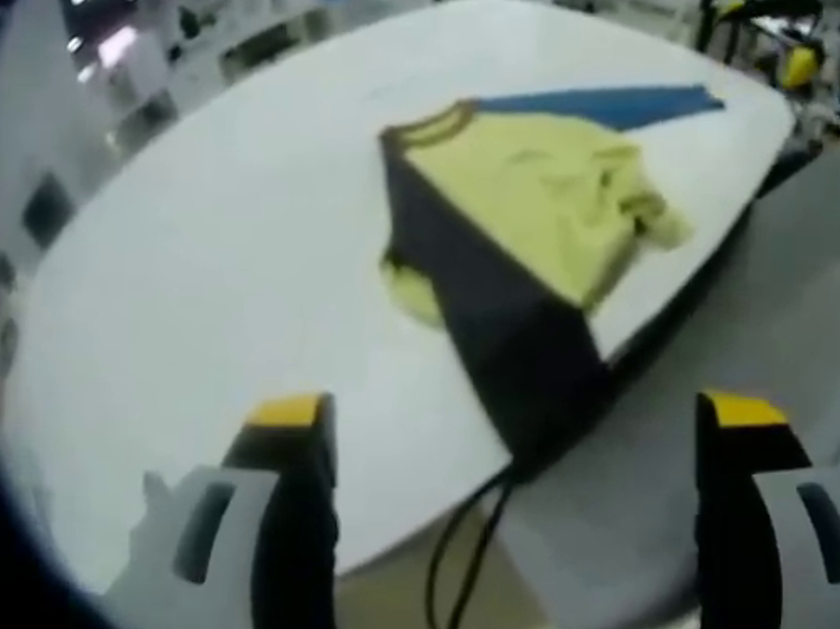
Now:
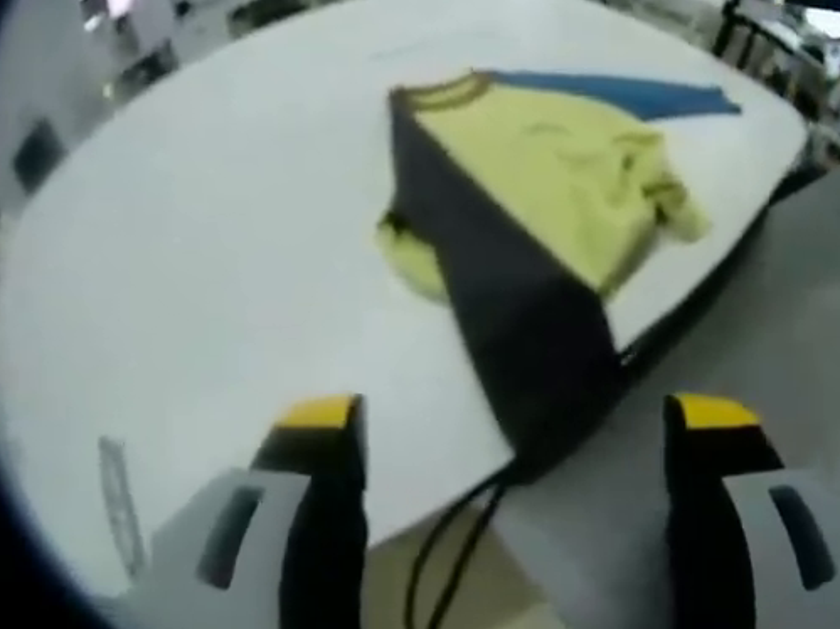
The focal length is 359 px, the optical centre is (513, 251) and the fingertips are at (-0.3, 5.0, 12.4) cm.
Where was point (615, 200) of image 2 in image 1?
[593, 221]
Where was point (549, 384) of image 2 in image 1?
[539, 396]
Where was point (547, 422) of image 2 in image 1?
[539, 430]
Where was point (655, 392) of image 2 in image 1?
[643, 398]
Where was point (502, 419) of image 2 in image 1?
[499, 428]
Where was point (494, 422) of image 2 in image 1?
[492, 431]
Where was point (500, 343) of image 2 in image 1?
[494, 364]
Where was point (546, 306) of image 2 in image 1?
[532, 329]
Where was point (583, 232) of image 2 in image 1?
[564, 254]
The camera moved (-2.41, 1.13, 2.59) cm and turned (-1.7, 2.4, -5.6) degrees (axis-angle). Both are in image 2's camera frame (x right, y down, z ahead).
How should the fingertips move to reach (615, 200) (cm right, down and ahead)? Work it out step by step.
Match in image 1: (593, 221)
Lens distortion: small
Without the rotation = (593, 221) rotated by (1.7, -2.4, 5.6) degrees = (581, 218)
Parallax in x = 581 - 615 = -34 px
Pixels from centre = 581 - 513 = 68 px
Depth = (focal length * move right - pixels from centre * move ahead) / parallax = (359 * (-2.41) - 68 * 2.59) / (-34) = (-865.19 - 176.12) / (-34) = -1041.31 / (-34) = 30.6 cm
Right of the camera: about 9.0 cm
Down from the camera: about -4.5 cm
Offset = (right, down, depth) - fingertips = (9.0, -4.5, 30.6) - (-0.3, 5.0, 12.4) = (9.3, -9.5, 18.2) cm
Would closing now pinch that exact spot? no
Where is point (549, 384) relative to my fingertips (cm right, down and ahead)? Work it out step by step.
Match in image 1: (539, 396)
Lens distortion: small
Without the rotation = (539, 396) rotated by (1.7, -2.4, 5.6) degrees = (510, 385)
Parallax in x = 510 - 549 = -39 px
Pixels from centre = 510 - 513 = -3 px
Depth = (focal length * move right - pixels from centre * move ahead) / parallax = (359 * (-2.41) - (-3) * 2.59) / (-39) = (-865.19 - (-7.77)) / (-39) = -857.42 / (-39) = 22.0 cm
Right of the camera: about 2.3 cm
Down from the camera: about 8.6 cm
Offset = (right, down, depth) - fingertips = (2.3, 8.6, 22.0) - (-0.3, 5.0, 12.4) = (2.6, 3.6, 9.6) cm
Would closing now pinch that exact spot? no
